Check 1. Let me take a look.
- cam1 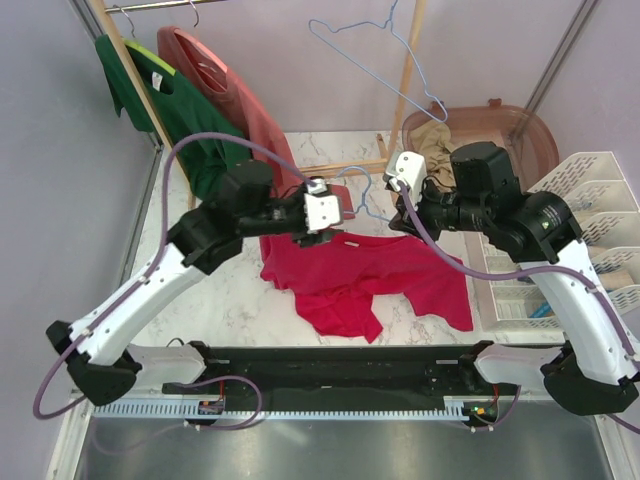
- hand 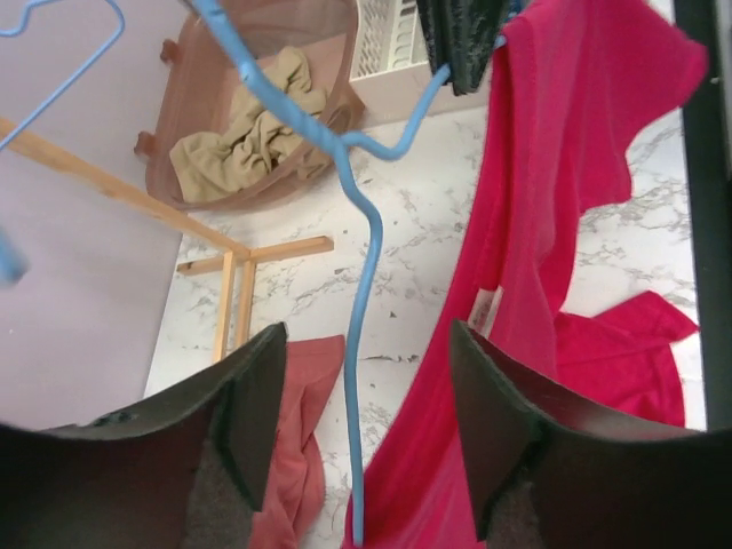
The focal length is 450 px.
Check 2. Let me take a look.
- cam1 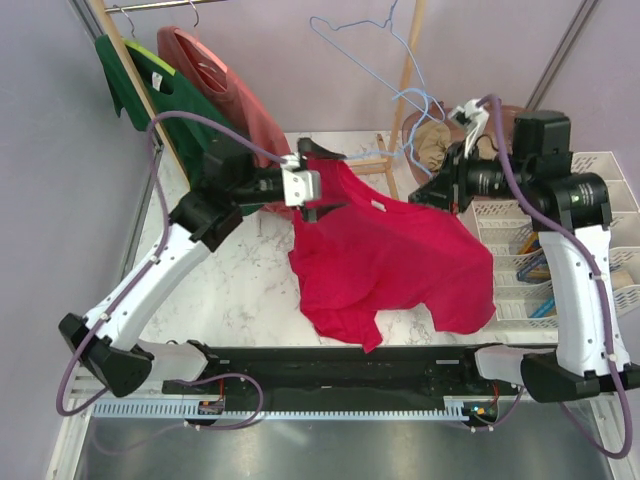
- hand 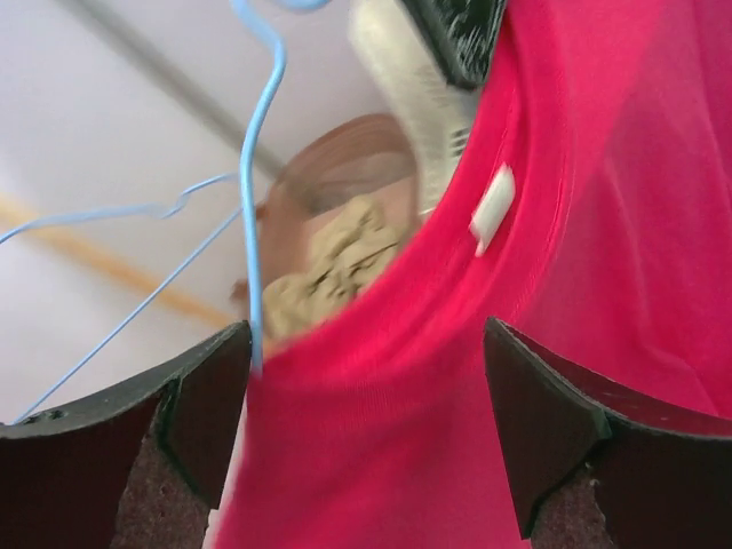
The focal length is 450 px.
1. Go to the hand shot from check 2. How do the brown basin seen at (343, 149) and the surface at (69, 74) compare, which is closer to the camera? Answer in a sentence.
The surface at (69, 74) is closest.
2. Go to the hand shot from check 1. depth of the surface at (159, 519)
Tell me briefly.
6.4 centimeters from the camera.
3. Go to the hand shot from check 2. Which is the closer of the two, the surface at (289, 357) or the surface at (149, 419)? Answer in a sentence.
That's the surface at (149, 419).
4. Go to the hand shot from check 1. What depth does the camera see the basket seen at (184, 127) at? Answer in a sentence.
The depth is 70.8 centimeters.
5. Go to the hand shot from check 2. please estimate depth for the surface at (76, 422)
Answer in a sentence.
That's 7.0 centimeters.
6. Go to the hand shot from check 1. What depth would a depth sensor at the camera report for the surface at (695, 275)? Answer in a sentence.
It's about 41.2 centimeters away.
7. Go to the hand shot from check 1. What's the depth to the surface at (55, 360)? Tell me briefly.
Depth: 57.7 centimeters.
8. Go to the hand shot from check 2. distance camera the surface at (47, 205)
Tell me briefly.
Around 55.2 centimeters.
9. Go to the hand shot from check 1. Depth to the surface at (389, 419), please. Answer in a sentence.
I'd say 49.7 centimeters.
